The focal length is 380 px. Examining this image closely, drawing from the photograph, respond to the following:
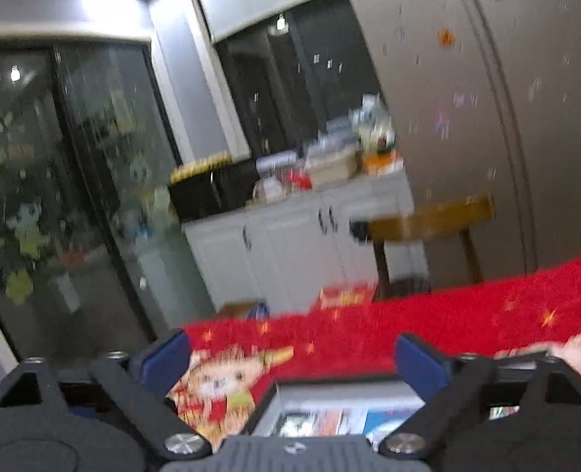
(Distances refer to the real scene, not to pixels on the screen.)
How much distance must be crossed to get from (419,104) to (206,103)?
5.241ft

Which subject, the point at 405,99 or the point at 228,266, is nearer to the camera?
the point at 405,99

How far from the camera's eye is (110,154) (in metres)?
2.00

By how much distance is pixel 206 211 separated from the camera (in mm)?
2173

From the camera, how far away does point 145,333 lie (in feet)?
6.58

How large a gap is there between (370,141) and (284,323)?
147.5cm

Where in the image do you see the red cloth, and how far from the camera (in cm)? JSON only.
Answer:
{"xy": [503, 306], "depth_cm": 47.8}

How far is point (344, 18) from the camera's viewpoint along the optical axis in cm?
197.0

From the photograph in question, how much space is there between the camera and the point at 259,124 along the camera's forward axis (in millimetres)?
2427

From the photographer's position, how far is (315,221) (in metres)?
1.93

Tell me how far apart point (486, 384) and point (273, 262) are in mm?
2038

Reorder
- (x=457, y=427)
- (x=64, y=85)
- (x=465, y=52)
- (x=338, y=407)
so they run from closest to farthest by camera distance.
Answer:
(x=457, y=427), (x=338, y=407), (x=465, y=52), (x=64, y=85)

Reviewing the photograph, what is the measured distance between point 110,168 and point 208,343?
167.8cm

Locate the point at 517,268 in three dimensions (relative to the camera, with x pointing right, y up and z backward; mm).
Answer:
(888, -123, -1283)

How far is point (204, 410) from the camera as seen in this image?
1.575ft

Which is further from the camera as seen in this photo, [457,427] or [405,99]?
[405,99]

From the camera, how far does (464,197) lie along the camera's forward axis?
1294 mm

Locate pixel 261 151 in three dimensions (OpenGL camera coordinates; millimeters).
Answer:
(-191, 559, -2466)
